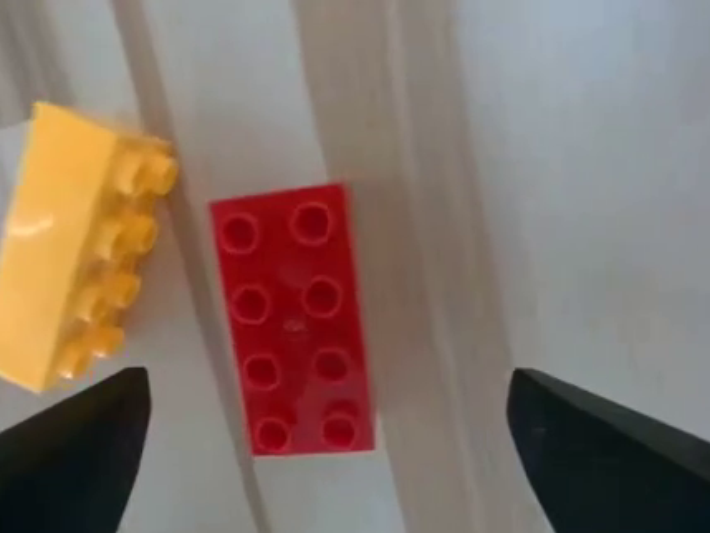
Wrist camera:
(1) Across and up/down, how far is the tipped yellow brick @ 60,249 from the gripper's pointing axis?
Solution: 2.3 inches to the left and 1.0 inches up
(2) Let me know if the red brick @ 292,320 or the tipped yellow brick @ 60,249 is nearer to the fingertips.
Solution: the red brick
